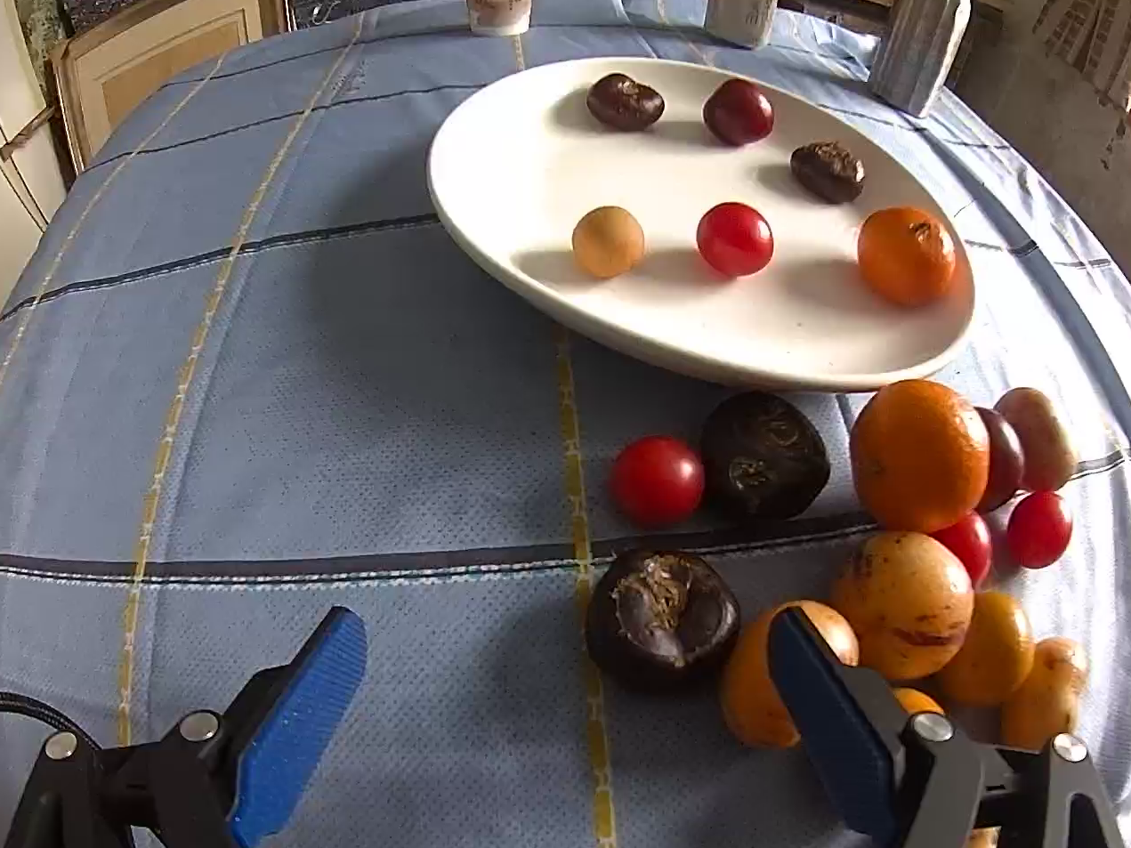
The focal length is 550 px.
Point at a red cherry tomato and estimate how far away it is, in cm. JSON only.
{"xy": [659, 478], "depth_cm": 15.1}
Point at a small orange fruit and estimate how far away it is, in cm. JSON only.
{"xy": [916, 441], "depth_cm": 12.7}
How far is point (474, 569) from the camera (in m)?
0.159
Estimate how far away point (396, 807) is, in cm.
12.5
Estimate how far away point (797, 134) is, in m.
0.263
